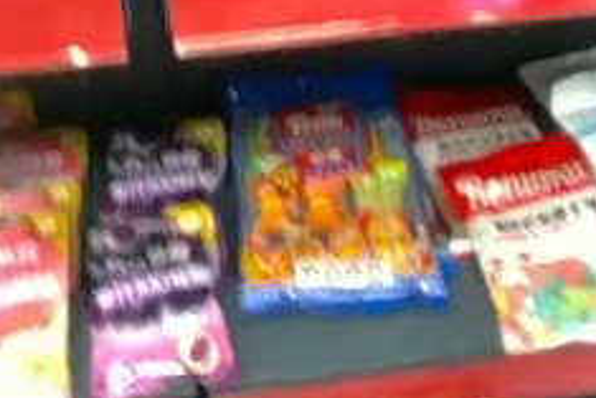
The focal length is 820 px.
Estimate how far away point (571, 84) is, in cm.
73.5
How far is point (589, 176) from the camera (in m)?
0.686
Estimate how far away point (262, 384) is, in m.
0.615
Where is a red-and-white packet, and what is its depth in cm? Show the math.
Location: (526, 196)
Endpoints: (511, 147), (583, 342)
Span in the image = sqrt((583 - 511)^2 + (342 - 147)^2) = 208 px
True span ≈ 16.5 cm
Distance = focal length * true span / span in the image = 820 * 16.5 / 208 = 65.0 cm
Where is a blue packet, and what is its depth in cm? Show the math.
Location: (338, 242)
Endpoints: (239, 198), (416, 188)
Span in the image = sqrt((416 - 239)^2 + (198 - 188)^2) = 177 px
True span ≈ 15.1 cm
Distance = focal length * true span / span in the image = 820 * 15.1 / 177 = 70.0 cm
